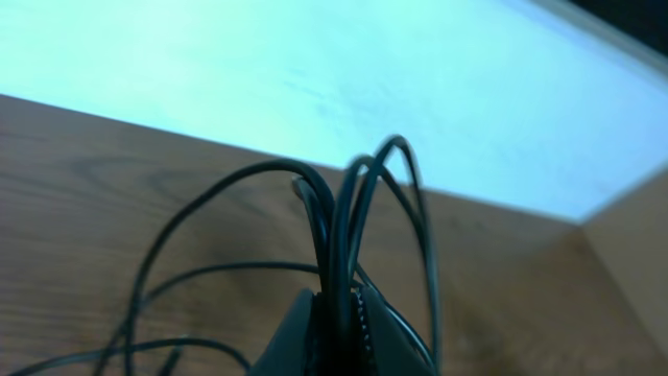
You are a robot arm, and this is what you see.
Q: Please tell me the depth of the point at (x=646, y=264) as seen from the camera.
A: ~75.5 cm.
Q: the depth at the point at (x=381, y=54)?
A: ~47.0 cm.
Q: So how far away from us is the point at (x=556, y=228) in this picture?
A: ~86.3 cm.
